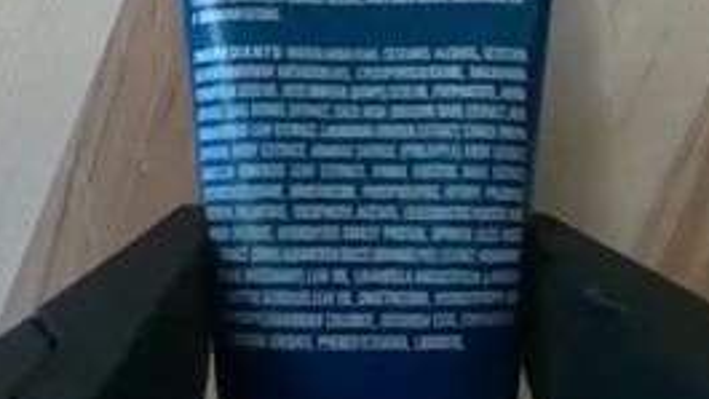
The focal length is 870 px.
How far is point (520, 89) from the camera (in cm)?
9.3
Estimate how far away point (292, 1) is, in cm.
9.4
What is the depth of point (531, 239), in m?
0.10
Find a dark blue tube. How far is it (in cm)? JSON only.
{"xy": [365, 186], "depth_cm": 9.1}
